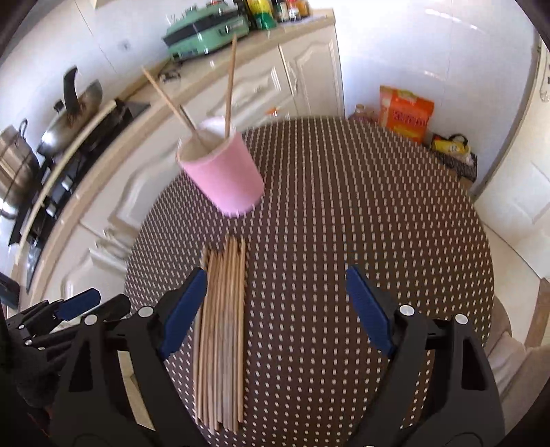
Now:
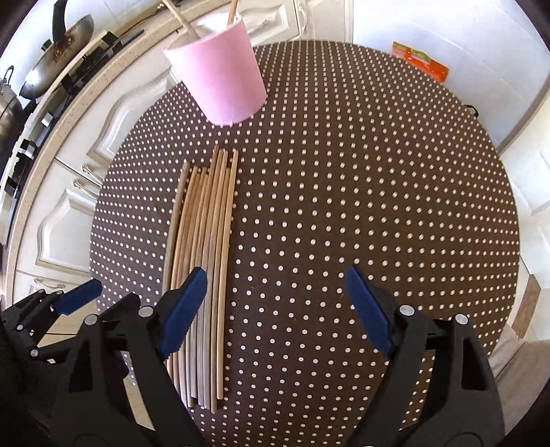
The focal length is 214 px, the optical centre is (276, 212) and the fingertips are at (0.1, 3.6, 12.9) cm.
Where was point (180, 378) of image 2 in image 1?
[210, 407]
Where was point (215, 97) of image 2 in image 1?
[222, 198]
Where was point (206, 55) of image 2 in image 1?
[211, 169]
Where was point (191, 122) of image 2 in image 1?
[205, 211]
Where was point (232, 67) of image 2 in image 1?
[233, 170]
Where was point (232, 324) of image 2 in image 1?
[248, 366]
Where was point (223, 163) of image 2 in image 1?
[234, 250]
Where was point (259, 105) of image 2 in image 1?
[258, 196]
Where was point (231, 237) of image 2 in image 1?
[244, 305]
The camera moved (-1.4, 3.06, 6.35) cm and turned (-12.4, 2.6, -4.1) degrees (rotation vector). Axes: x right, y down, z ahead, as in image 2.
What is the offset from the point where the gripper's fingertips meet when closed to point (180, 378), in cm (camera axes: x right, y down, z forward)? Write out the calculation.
Same point in image 1: (210, 407)
Lens distortion: too large to triangulate
Estimated depth ~ 13.1 cm
Right of the camera ~ -8.4 cm
Down from the camera ~ 14.6 cm
Offset = (right, down, depth) - fingertips = (-8.4, 14.6, 13.1) - (0.1, 3.6, 12.9) = (-8.5, 11.0, 0.2) cm
Would closing now pinch that exact spot? no
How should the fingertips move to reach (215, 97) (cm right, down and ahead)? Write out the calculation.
Same point in image 1: (222, 198)
Lens distortion: too large to triangulate
Estimated depth ~ 17.5 cm
Right of the camera ~ -5.8 cm
Down from the camera ~ -11.0 cm
Offset = (right, down, depth) - fingertips = (-5.8, -11.0, 17.5) - (0.1, 3.6, 12.9) = (-5.9, -14.6, 4.6) cm
Would closing now pinch that exact spot? no
